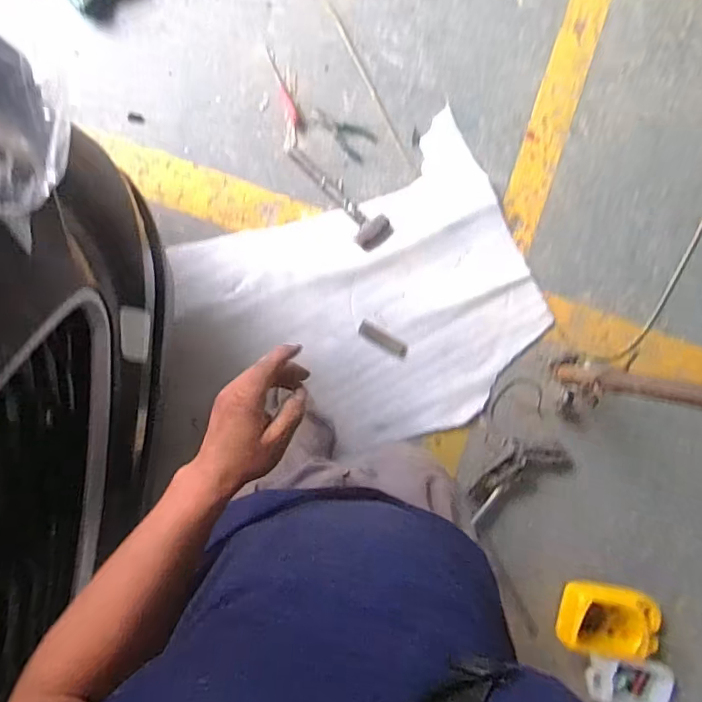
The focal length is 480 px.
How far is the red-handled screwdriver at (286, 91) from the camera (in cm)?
135.6
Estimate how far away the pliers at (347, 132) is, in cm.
136.9
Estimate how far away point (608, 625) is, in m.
1.394
